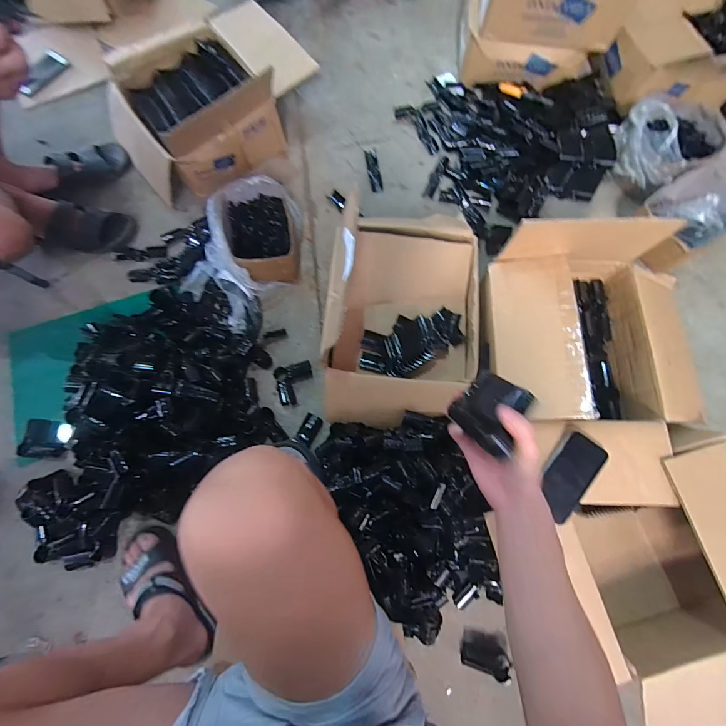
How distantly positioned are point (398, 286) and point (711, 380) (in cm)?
68.7

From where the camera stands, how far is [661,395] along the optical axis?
627 mm

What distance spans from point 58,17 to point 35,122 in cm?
34.4

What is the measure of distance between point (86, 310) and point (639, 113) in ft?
4.445

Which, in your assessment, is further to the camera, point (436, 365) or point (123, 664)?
point (436, 365)

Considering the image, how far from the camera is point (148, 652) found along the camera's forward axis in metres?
0.521

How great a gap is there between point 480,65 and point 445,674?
1.364 metres

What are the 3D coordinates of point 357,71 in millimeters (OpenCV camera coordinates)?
(-15, -826, 1021)

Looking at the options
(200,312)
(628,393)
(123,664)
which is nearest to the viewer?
(123,664)

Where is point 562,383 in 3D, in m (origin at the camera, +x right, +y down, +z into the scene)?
(0.341, 0.036, 0.615)

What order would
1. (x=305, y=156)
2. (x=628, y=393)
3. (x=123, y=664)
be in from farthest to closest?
(x=305, y=156)
(x=628, y=393)
(x=123, y=664)

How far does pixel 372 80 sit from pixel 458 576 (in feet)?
4.105

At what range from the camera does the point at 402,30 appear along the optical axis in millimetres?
1053

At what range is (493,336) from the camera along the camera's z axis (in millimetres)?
671

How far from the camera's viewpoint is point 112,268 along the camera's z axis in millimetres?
874

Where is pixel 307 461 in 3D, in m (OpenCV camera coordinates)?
(-0.106, 0.188, 0.689)

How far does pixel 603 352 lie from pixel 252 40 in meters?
1.095

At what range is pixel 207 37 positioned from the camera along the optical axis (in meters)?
0.913

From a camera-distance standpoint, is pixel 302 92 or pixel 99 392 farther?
pixel 302 92

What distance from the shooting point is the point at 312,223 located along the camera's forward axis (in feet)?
2.960

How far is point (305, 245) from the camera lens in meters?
0.889

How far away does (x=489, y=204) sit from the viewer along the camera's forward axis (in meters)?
0.897
